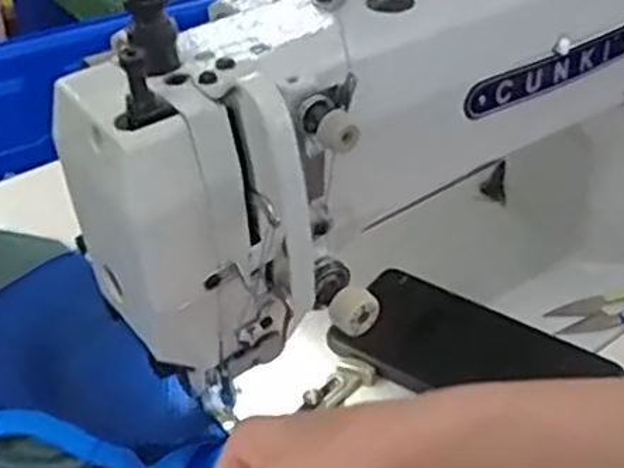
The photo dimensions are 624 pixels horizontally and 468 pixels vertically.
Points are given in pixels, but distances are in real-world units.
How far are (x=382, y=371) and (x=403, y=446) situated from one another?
14.4 cm

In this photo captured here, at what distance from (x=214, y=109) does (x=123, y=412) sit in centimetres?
20.1

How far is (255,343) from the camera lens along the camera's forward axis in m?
0.407

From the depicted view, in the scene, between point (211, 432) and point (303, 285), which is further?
point (211, 432)

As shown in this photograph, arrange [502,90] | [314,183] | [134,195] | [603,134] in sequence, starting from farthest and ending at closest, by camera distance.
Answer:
[603,134], [502,90], [314,183], [134,195]

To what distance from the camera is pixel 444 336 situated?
526mm

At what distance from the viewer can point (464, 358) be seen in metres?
0.517

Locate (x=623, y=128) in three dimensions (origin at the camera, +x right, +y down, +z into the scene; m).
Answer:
(0.184, -0.062, 0.491)

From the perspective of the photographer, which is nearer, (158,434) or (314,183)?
(314,183)

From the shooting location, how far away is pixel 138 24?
32.9 cm

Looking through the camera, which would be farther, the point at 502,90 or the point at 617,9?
the point at 617,9

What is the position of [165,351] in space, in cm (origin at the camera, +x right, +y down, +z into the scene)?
(-6.5, 5.2, 37.7)

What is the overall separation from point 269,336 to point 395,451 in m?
0.093

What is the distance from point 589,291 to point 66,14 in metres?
1.600

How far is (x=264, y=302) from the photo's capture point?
0.388 metres

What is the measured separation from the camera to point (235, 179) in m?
0.334

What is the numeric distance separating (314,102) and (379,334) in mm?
238

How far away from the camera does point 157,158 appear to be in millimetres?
315

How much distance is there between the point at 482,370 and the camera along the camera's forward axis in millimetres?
512

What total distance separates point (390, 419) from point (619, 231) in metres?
0.270

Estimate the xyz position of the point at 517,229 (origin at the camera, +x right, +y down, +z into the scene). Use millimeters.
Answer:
(149, -4, 606)

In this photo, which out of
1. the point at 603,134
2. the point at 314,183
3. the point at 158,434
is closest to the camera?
the point at 314,183

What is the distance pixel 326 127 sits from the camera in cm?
31.8
